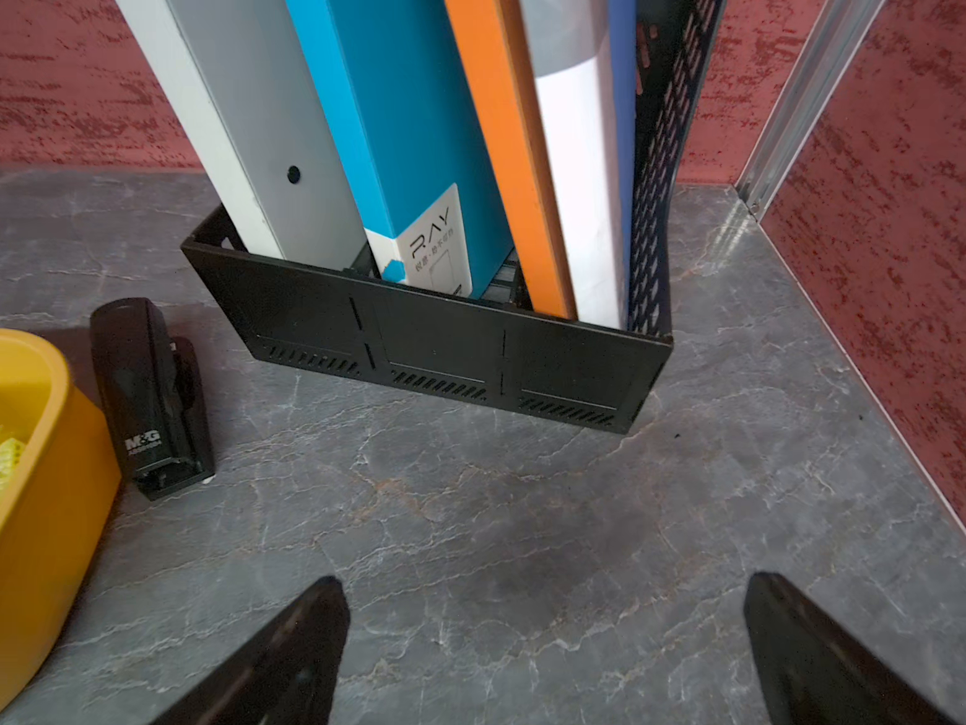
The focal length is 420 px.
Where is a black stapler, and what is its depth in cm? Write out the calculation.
Location: (145, 365)
Opposite edges: (131, 298), (172, 492)
Size in pixels = √((172 − 131)² + (492 − 298)²) = 198 px
True size ≈ 10.4 cm
Depth = focal length × true size ÷ size in pixels = 420 × 10.4 ÷ 198 = 22.1 cm
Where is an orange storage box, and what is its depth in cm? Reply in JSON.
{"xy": [63, 507], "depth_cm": 17.4}
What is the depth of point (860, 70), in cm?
38.5
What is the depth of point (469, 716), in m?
0.188
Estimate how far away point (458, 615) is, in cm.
21.0
